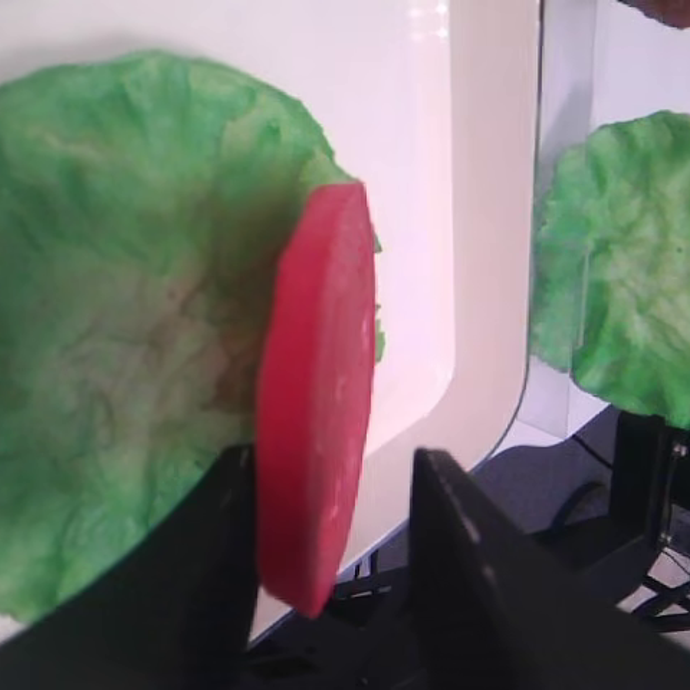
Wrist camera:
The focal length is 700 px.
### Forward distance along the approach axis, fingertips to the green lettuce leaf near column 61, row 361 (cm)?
Measured along the approach axis, the fingertips are short of the green lettuce leaf near column 61, row 361 by 1.8 centimetres.

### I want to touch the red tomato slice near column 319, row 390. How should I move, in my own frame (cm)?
The move that takes the tool tip to the red tomato slice near column 319, row 390, in its own frame, is 0.3 centimetres left, 2.2 centimetres up and 1.1 centimetres back.

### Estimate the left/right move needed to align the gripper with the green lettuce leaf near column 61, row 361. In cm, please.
The off-center distance of the green lettuce leaf near column 61, row 361 from the gripper centerline is 5.2 centimetres left.

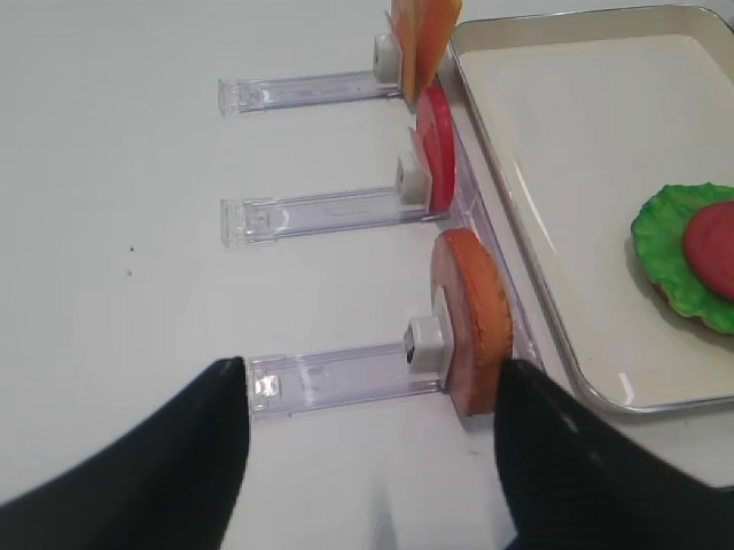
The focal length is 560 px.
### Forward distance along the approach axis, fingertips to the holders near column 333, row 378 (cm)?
Measured along the approach axis, the fingertips are short of the holders near column 333, row 378 by 17.8 centimetres.

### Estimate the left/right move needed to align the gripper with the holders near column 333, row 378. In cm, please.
The off-center distance of the holders near column 333, row 378 from the gripper centerline is 2.0 centimetres left.

